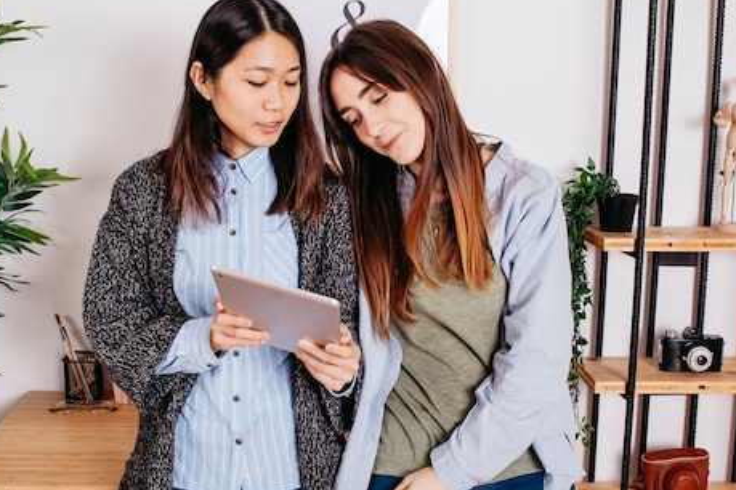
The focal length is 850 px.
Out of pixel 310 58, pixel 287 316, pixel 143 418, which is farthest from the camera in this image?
pixel 310 58

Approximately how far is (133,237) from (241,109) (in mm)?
302

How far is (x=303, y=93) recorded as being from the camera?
1517 millimetres

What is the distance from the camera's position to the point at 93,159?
2.15m

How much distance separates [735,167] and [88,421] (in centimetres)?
170

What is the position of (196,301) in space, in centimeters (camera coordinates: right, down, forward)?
(-31, 10, 152)

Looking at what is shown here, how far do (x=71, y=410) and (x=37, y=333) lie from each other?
0.25m

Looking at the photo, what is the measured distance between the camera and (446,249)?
1503 mm

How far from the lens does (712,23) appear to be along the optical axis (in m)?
2.13

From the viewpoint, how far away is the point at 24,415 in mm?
2100

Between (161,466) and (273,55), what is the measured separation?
0.73 metres

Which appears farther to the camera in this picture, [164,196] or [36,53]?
[36,53]

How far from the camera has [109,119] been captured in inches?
84.1

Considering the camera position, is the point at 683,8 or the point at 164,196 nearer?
the point at 164,196

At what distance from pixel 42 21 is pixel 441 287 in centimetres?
128

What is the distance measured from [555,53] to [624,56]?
174 mm

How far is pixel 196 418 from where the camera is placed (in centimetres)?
149

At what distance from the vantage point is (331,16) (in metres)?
2.06

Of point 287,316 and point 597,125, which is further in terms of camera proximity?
point 597,125

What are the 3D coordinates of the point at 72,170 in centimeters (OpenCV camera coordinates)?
(-76, -19, 216)

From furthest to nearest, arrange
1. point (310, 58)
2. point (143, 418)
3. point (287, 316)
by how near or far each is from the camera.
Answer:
1. point (310, 58)
2. point (143, 418)
3. point (287, 316)

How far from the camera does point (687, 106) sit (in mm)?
2172

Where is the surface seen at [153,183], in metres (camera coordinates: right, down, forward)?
(-0.38, -0.11, 1.50)
